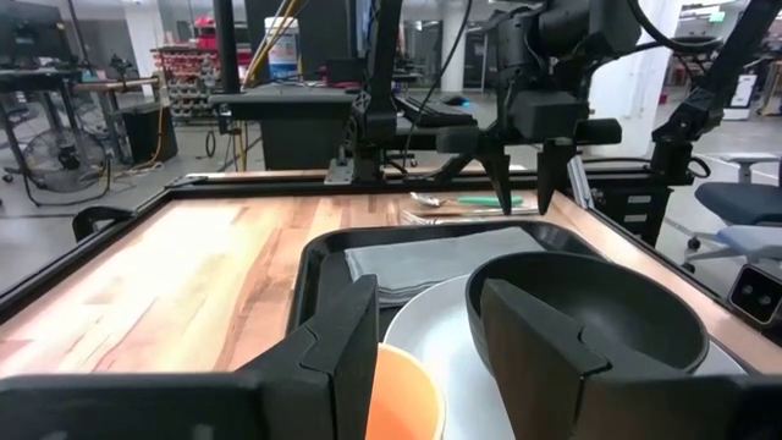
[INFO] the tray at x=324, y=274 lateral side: left
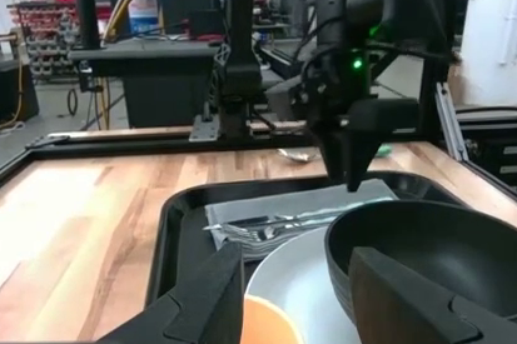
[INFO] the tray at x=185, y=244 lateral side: left
